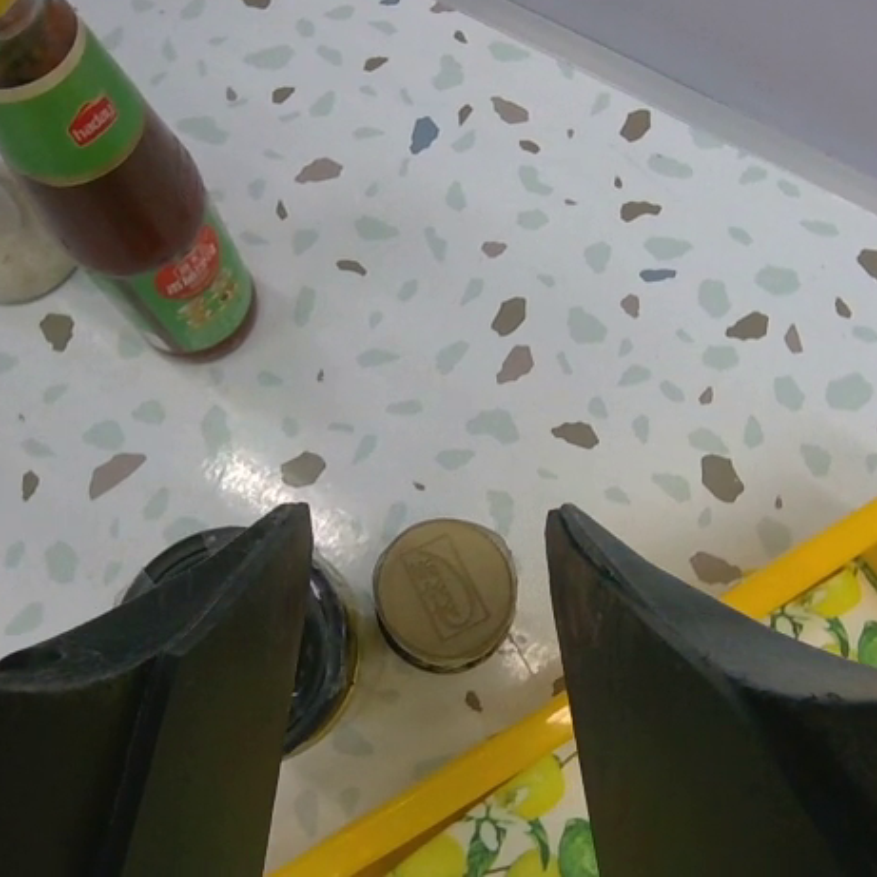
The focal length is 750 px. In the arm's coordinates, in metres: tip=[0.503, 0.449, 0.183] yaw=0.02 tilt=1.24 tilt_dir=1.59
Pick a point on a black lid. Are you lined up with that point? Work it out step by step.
Black lid: at (322, 630)
Spot straight below the gripper: (425, 526)
Error right in the picture ≈ -0.027 m
Error up in the picture ≈ -0.016 m
Picture right, in the arm's axes = (cos(yaw), sin(yaw)) = (cos(0.02), sin(0.02)) = (1.000, 0.020)
Picture up, in the arm's axes = (-sin(yaw), cos(yaw)) = (-0.020, 1.000)
Move = error right · picture right + error up · picture up = -0.027 · (1.000, 0.020) + (-0.016) · (-0.020, 1.000) = (-0.027, -0.017) m
New position = tip + move = (0.503, 0.449) + (-0.027, -0.017) = (0.476, 0.432) m
Length of the move = √((-0.027)² + (-0.017)²) = 0.032 m
Lined up (within 0.02 m)? 0.032 ≥ 0.02, so no
